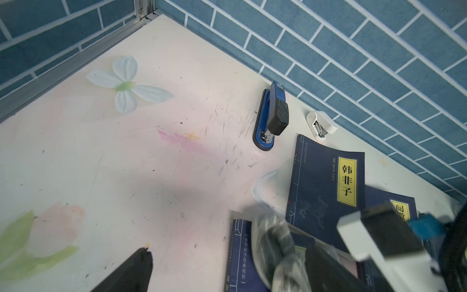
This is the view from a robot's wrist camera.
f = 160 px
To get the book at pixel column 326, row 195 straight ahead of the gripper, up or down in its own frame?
down
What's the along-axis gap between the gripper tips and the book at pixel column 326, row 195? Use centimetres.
16.1 cm
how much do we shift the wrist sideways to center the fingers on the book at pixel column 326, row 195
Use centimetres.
right 17.0 cm
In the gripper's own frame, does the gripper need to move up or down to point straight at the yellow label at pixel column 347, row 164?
down
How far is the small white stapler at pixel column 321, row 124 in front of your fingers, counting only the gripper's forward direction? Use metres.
0.281 m
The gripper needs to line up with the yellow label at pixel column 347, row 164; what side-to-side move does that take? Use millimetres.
right 229 mm
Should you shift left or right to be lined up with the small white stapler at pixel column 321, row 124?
right
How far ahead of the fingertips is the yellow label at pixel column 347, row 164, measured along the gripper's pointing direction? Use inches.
8.2 in
